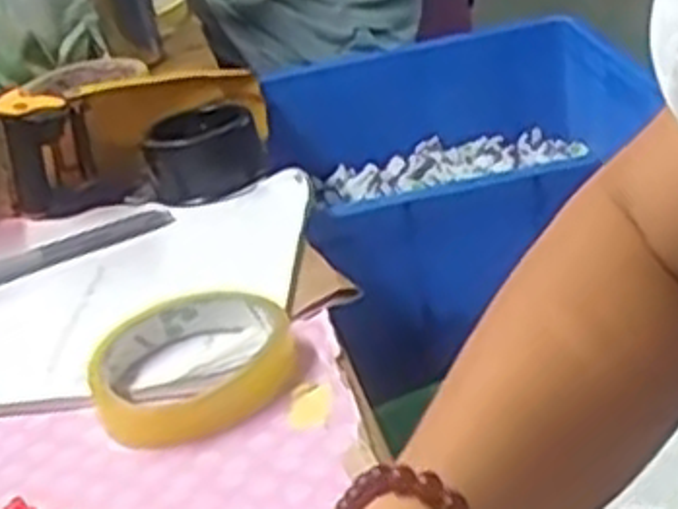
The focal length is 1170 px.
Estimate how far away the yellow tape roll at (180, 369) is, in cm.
55.3
